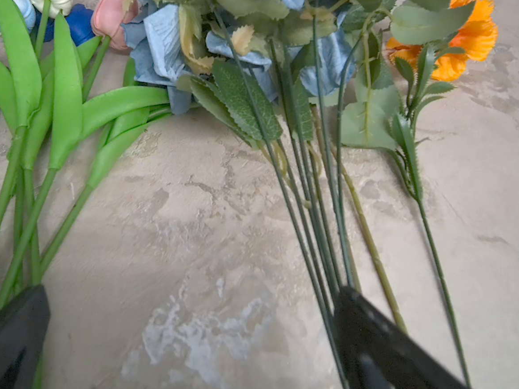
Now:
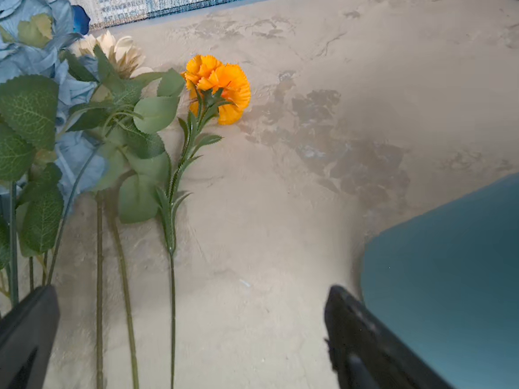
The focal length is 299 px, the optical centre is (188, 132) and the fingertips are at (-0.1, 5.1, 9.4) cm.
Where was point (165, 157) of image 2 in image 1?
[393, 92]
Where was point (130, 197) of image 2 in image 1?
[354, 126]
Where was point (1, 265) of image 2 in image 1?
[272, 136]
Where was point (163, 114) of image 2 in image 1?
[428, 25]
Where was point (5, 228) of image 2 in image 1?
[265, 99]
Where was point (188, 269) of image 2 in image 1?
[440, 225]
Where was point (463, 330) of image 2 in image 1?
out of view
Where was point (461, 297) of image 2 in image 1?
out of view
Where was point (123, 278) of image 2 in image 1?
[357, 216]
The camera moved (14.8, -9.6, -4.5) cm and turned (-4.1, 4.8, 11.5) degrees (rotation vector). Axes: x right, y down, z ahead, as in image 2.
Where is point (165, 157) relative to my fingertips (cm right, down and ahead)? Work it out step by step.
Match in image 1: (393, 92)
Lens distortion: small
Corrected for the turn = (393, 92) rotated by (4.1, -4.8, -11.5) degrees = (348, 36)
Shift in x = 348 − 165 = 183 px
Pixels from centre = 348 − 188 = 160 px
Depth = (focal length × move right − pixels from centre × move ahead) / shift = (299 × 14.8 − 160 × (-4.5)) / 183 = (4425.2 − (-720)) / 183 = 5145.2 / 183 = 28.1 cm
Right of the camera ≈ -2.2 cm
Down from the camera ≈ 2.2 cm
From the fingertips = (right, down, depth) − fingertips = (-2.2, 2.2, 28.1) − (-0.1, 5.1, 9.4) = (-2.1, -2.9, 18.7) cm
Between the fingers? no
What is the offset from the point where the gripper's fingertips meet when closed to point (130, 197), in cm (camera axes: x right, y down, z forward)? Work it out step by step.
Match in image 1: (354, 126)
Lens distortion: small
Corrected for the turn = (354, 126) rotated by (4.1, -4.8, -11.5) degrees = (317, 76)
Shift in x = 317 − 130 = 187 px
Pixels from centre = 317 − 188 = 129 px
Depth = (focal length × move right − pixels from centre × move ahead) / shift = (299 × 14.8 − 129 × (-4.5)) / 187 = (4425.2 − (-580.5)) / 187 = 5005.7 / 187 = 26.8 cm
Right of the camera ≈ -5.2 cm
Down from the camera ≈ 5.5 cm
From the fingertips = (right, down, depth) − fingertips = (-5.2, 5.5, 26.8) − (-0.1, 5.1, 9.4) = (-5.1, 0.4, 17.4) cm
Between the fingers? no
